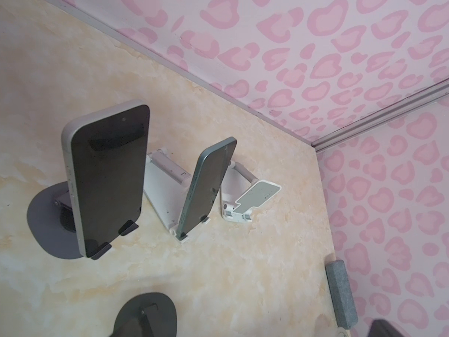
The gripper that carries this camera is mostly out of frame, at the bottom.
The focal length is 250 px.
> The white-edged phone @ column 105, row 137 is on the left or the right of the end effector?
left
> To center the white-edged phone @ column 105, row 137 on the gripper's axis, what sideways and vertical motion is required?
left by 4.2 in, up by 1.5 in
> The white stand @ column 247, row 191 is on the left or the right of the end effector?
left
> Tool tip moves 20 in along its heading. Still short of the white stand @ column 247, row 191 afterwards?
nope
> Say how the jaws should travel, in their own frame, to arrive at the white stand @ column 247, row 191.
left by 0.5 in, down by 4.2 in, forward by 12.5 in
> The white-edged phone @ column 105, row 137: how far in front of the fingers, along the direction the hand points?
~4.5 in
